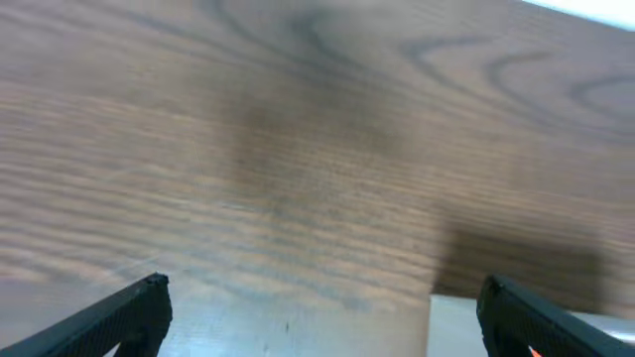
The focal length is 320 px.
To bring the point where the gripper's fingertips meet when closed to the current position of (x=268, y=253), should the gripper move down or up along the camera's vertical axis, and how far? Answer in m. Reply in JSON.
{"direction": "down", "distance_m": 0.026}

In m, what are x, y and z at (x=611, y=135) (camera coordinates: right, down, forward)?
(0.321, -0.049, 0.351)

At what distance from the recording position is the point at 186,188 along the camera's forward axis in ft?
0.846

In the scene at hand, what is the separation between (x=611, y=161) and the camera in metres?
0.346

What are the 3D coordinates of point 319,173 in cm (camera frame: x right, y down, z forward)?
(0.0, -0.5, 28.1)

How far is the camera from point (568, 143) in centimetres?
33.8

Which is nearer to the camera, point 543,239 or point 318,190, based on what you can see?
point 318,190

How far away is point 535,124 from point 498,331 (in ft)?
1.053

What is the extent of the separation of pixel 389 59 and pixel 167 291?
0.942ft

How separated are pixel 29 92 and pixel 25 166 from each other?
5.8 centimetres

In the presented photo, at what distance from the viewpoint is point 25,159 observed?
9.43 inches

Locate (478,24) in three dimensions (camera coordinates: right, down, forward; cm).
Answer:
(16.9, -16.5, 34.0)

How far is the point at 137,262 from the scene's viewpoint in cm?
24.3

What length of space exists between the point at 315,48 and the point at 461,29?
161 mm

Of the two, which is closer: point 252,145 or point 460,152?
point 252,145

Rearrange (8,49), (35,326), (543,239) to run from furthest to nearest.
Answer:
(543,239) > (8,49) > (35,326)

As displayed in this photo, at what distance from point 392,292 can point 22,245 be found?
11.22 inches

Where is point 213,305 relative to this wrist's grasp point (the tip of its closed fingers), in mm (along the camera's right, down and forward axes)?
(-81, 64, 152)

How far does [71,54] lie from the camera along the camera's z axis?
0.258 meters

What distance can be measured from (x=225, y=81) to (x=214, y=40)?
4.0 cm

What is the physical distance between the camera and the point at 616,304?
317mm

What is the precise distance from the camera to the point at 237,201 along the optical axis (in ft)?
0.866

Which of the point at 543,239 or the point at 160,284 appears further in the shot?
the point at 543,239

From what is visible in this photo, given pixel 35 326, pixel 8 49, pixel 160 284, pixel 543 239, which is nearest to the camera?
pixel 160 284

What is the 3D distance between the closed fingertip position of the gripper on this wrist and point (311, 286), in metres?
0.177

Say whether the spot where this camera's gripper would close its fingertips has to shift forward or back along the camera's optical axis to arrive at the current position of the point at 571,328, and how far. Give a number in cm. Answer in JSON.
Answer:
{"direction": "back", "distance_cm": 3.2}

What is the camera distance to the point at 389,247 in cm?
28.2
